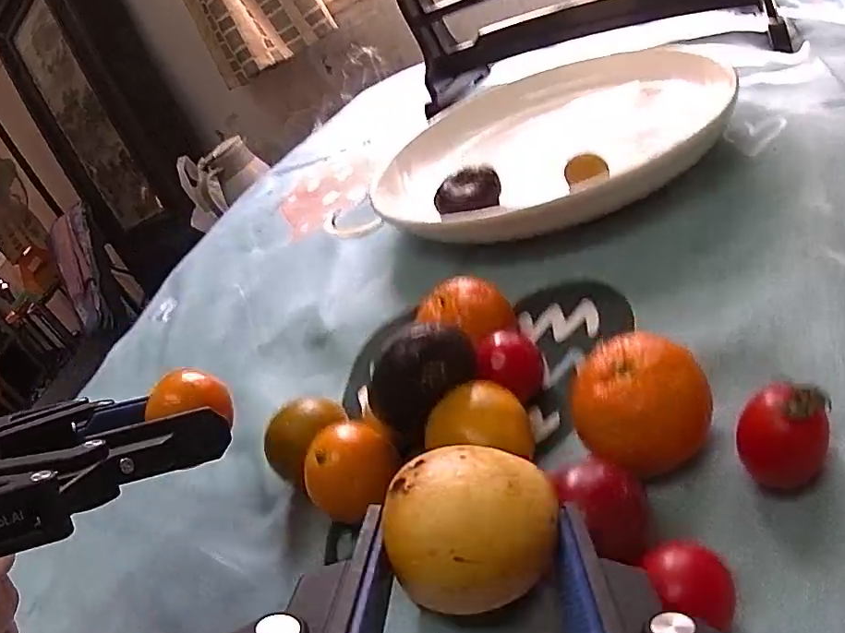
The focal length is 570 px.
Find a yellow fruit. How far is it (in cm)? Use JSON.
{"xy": [466, 515], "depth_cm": 10.3}
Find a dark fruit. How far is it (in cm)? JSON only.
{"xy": [426, 361], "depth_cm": 19.4}
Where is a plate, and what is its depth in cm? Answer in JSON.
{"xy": [651, 111], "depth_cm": 35.4}
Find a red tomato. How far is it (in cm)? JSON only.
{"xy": [785, 423], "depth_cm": 14.1}
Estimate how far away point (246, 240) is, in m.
0.484
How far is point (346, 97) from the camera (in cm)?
115.1
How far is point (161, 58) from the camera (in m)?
1.318
